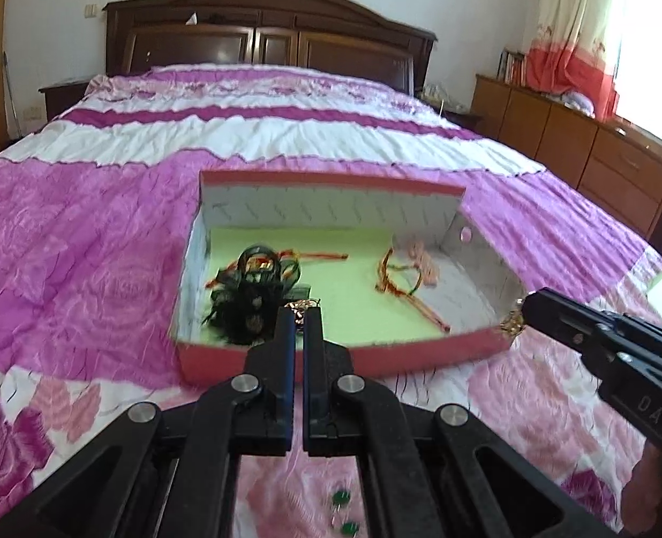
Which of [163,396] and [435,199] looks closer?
[163,396]

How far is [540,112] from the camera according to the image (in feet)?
4.926

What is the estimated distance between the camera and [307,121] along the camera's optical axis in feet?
2.472

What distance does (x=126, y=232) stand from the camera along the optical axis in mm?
293

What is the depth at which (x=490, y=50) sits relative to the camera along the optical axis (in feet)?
6.016

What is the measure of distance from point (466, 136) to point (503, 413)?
1054 millimetres

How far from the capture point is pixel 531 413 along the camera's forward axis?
0.676 feet

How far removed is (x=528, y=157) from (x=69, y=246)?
2.110 meters

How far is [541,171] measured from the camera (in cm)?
80.7

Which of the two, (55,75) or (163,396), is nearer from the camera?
(163,396)

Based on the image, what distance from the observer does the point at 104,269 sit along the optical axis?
0.812 feet

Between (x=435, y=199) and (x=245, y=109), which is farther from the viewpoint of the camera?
(x=245, y=109)

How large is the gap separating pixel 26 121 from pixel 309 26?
6.427 feet

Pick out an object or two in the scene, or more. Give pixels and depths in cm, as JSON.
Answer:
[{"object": "dark headboard", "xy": [271, 36], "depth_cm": 145.3}, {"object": "red cardboard box", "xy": [399, 359], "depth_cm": 20.8}, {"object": "floral pink bedspread", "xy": [36, 271], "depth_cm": 20.3}]

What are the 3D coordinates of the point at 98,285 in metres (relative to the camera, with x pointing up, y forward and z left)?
(-0.019, 0.233, 0.199)

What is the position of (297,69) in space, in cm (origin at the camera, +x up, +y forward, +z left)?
(97.2, 139.7, 14.7)

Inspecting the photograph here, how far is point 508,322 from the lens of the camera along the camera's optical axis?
0.160m

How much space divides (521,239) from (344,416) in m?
0.471
